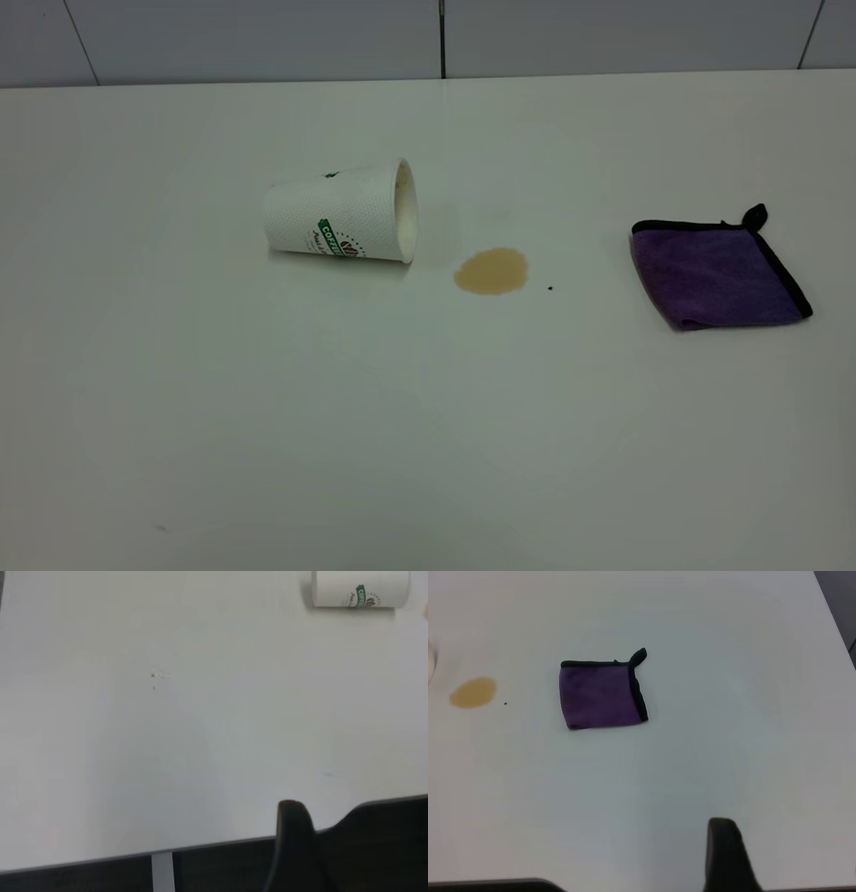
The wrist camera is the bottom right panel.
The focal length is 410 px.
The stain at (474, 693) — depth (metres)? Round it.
0.59m
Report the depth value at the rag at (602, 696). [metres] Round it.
0.58m
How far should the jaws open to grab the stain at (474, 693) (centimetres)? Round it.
7cm
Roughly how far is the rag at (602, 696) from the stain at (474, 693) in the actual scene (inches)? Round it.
7in
